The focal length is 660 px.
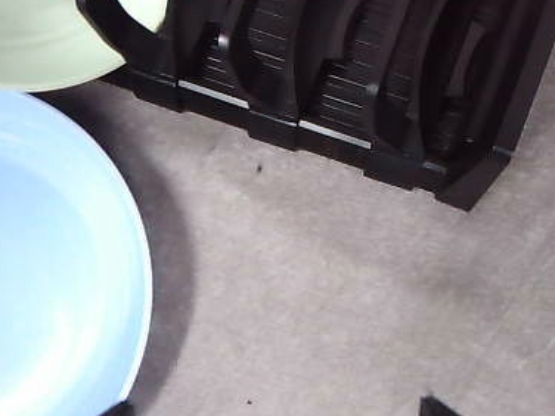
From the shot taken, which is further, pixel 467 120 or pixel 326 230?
pixel 326 230

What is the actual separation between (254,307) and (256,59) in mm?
108

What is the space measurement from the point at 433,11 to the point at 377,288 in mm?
122

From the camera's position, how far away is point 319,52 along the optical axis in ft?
1.001

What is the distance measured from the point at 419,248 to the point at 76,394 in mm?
167

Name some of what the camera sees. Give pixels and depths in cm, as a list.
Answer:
- rack [350, 43]: 31.1 cm

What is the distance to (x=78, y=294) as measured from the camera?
0.301m

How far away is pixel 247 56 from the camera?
27.1cm

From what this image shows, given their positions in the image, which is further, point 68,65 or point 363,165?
point 363,165

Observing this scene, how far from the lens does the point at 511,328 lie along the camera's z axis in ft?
0.945

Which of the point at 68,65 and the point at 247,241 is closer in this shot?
the point at 68,65

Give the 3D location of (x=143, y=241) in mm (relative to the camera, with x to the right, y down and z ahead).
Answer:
(-57, 14, 282)

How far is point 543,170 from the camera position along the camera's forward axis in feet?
0.989

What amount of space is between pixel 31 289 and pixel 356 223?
152 millimetres

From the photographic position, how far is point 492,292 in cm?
29.2

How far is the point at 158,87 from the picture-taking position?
0.305m

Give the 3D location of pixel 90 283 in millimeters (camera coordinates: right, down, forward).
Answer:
(-85, 35, 300)

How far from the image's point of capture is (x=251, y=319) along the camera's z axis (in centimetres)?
30.0
